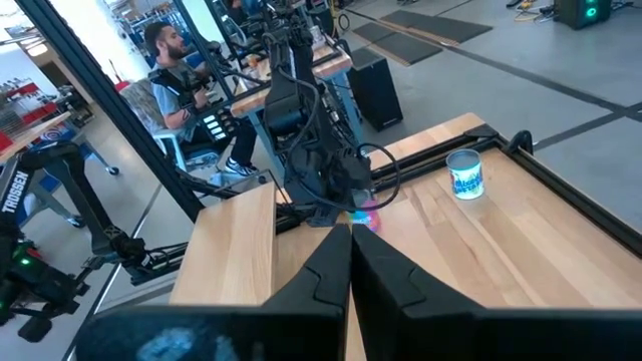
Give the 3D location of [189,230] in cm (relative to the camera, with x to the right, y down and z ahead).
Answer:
(-112.5, 44.3, 279.1)

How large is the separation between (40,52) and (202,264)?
211.77 inches

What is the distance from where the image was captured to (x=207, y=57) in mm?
2091

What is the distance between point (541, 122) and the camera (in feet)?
6.93

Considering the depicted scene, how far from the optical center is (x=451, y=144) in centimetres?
82.5

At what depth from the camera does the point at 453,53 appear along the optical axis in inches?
139.19

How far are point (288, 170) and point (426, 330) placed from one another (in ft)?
1.46

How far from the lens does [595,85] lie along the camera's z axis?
7.222 feet

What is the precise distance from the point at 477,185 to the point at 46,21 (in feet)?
2.85

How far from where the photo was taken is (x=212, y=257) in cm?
60.7

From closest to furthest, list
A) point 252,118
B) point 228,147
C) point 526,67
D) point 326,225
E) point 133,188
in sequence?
point 326,225, point 252,118, point 228,147, point 526,67, point 133,188

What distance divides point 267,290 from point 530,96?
2630mm

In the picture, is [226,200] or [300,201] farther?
[226,200]

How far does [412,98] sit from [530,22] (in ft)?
5.46

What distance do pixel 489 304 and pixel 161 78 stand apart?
2068 mm

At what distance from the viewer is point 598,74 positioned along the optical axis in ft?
7.53

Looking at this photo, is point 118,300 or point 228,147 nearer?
point 228,147

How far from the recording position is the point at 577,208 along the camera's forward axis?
0.56 meters

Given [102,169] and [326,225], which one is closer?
[326,225]

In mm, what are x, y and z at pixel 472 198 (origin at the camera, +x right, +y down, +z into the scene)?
(317, 41, 674)

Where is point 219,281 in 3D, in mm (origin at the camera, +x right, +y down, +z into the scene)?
(-170, 173, 548)

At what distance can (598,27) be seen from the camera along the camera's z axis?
9.243 ft

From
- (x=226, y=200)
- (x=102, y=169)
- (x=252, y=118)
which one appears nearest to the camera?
(x=226, y=200)
